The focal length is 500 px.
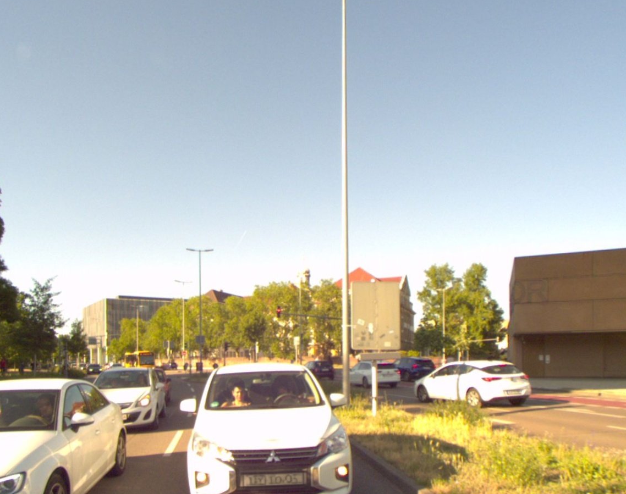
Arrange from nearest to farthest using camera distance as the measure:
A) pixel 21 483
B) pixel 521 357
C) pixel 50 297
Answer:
pixel 21 483, pixel 50 297, pixel 521 357

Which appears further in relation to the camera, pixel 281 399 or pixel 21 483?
pixel 281 399

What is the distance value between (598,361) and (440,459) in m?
30.7

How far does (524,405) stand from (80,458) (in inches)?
562

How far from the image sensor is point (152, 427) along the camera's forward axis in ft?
33.7

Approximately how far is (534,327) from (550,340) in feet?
12.5

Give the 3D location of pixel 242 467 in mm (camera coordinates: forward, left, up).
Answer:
(4154, 631, -1966)

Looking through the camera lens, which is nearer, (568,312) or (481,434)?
(481,434)

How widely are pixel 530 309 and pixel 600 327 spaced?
373cm

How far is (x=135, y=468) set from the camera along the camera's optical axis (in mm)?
7031

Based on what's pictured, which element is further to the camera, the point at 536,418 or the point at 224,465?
the point at 536,418

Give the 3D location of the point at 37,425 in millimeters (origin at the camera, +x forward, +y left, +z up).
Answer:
(5820, 3595, -2261)

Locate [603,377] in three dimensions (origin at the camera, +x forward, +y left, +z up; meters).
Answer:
(33.18, -18.28, -8.50)

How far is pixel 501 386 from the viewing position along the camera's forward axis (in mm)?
14643

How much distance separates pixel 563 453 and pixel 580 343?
2943 cm

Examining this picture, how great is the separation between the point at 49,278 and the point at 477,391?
27.3 m

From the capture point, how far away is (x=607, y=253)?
31.5m

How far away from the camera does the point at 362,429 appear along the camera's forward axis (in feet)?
32.4

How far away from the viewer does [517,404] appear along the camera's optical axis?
1484 cm

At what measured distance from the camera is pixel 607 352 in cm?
3377

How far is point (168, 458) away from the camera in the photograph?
7807 millimetres

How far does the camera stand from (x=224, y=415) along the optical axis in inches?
241

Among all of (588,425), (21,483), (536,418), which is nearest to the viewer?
(21,483)
